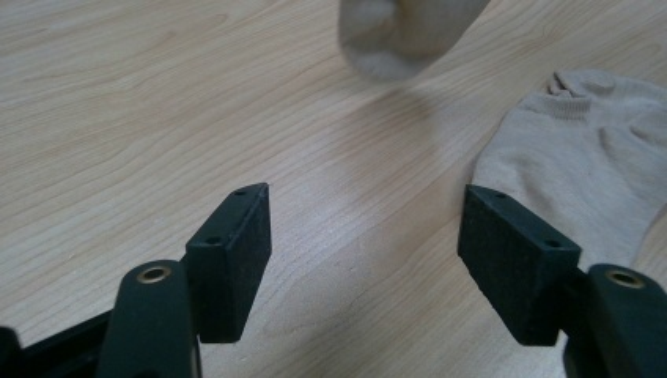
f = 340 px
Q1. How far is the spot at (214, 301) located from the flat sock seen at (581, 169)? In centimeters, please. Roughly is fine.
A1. 18 cm

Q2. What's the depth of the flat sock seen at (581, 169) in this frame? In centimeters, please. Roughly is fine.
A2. 17 cm

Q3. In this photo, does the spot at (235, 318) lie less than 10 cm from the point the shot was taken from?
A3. Yes

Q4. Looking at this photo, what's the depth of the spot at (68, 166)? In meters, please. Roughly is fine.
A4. 0.18 m

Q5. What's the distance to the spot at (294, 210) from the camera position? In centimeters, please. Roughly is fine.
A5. 17 cm

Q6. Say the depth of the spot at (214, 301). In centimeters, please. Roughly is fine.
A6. 7 cm

